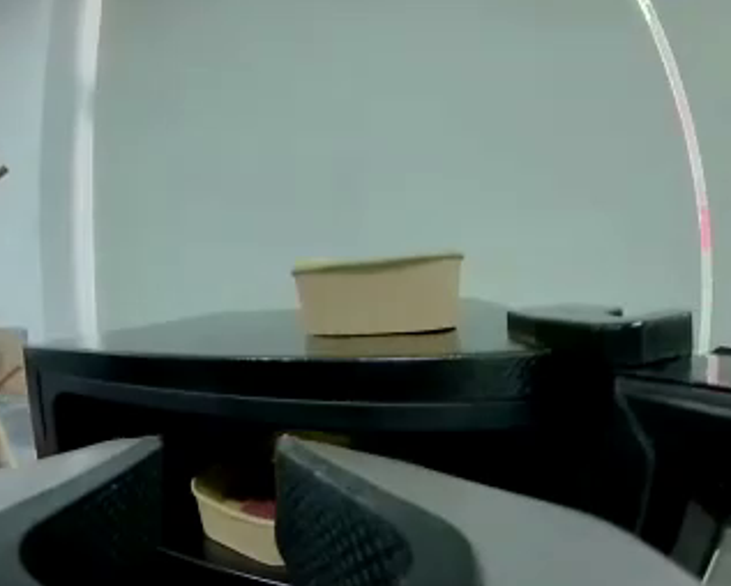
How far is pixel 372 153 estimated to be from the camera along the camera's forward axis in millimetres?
815

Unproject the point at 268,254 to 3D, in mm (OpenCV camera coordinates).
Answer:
(-234, -95, 843)

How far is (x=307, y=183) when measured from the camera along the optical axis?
826 millimetres

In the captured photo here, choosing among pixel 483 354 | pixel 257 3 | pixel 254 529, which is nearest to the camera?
pixel 483 354

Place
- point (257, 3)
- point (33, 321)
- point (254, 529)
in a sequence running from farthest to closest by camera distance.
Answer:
point (257, 3) → point (33, 321) → point (254, 529)

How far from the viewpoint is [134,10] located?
80.5cm

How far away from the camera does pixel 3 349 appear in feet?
2.095

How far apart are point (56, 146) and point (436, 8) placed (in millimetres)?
1139

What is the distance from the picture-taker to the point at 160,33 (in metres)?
0.809

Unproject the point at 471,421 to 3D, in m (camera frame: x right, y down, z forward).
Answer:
(0.046, 0.052, 0.150)

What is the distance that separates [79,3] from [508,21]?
139.3 centimetres

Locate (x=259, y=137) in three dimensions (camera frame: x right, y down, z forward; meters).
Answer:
(-0.250, -0.403, 0.820)

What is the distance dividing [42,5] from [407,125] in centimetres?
130.3

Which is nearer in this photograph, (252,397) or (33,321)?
(252,397)

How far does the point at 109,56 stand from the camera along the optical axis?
2.698 feet

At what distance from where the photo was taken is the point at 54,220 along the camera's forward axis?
0.704 m

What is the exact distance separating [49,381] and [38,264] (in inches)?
32.59

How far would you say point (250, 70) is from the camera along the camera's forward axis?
0.808 meters

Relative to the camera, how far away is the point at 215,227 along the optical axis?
843 millimetres

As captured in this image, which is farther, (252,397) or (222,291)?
(222,291)

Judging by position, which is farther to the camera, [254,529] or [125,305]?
[125,305]

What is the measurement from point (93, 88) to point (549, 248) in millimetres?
1435

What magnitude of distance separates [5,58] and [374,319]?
1586 mm
